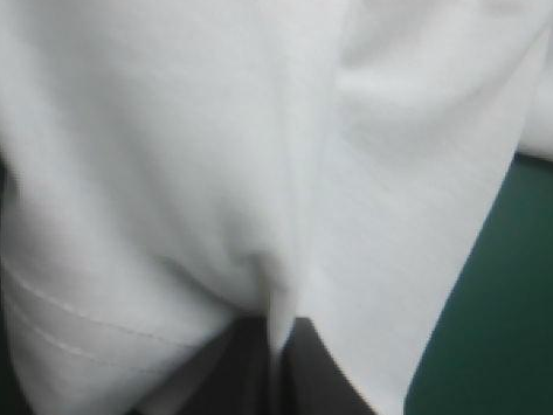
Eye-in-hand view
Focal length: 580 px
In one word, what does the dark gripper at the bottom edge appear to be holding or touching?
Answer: Cloth
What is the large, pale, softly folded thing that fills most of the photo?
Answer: White fabric
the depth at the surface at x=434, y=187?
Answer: 0.144 m
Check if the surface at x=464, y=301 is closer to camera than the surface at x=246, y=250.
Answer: no
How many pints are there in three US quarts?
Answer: There are six pints in three US quarts.
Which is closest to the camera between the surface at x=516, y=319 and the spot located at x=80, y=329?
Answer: the spot located at x=80, y=329
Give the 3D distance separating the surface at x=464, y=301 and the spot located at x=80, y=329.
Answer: 0.095 m
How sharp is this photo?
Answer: The photo is blurry, with soft edges and little fine detail.
